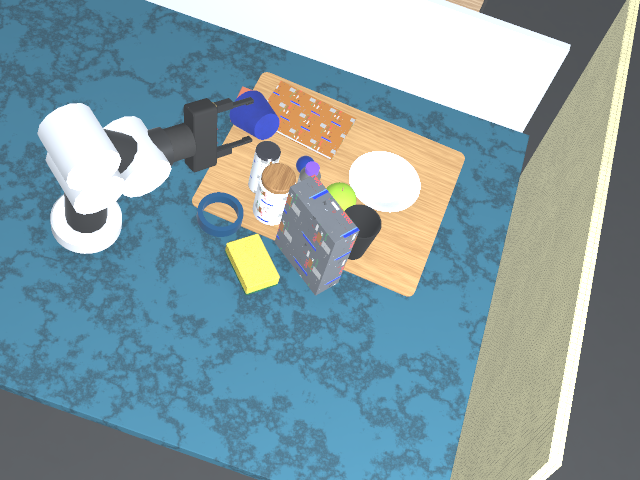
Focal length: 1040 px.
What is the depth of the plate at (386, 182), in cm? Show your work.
Actual span ≈ 16.3 cm
Edges: (352, 165), (417, 197)
Apparent span = √((417 - 352)² + (197 - 165)²) = 72 px
Depth = focal length · actual span / apparent span = 1040 · 16.3 / 72 = 235.4 cm
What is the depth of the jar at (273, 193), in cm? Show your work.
Actual span ≈ 6.4 cm
Edges: (257, 187), (286, 199)
Apparent span = √((286 - 257)² + (199 - 187)²) = 31 px
Depth = focal length · actual span / apparent span = 1040 · 6.4 / 31 = 214.7 cm
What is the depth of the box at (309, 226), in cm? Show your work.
Actual span ≈ 18.8 cm
Edges: (287, 198), (342, 269)
Apparent span = √((342 - 287)² + (269 - 198)²) = 90 px
Depth = focal length · actual span / apparent span = 1040 · 18.8 / 90 = 217.2 cm
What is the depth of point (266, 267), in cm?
214.1
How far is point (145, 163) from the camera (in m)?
1.993
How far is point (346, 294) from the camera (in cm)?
218.2
